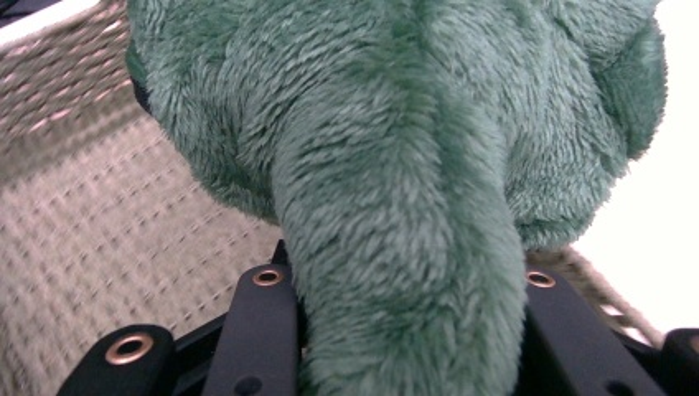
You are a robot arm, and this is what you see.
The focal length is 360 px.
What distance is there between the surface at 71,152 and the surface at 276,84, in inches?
about 11.0 in

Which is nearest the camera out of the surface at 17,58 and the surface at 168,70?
the surface at 168,70

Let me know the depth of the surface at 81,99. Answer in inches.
about 10.9 in

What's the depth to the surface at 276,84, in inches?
about 2.8 in

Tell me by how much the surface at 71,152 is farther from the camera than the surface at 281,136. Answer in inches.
about 7.8 in

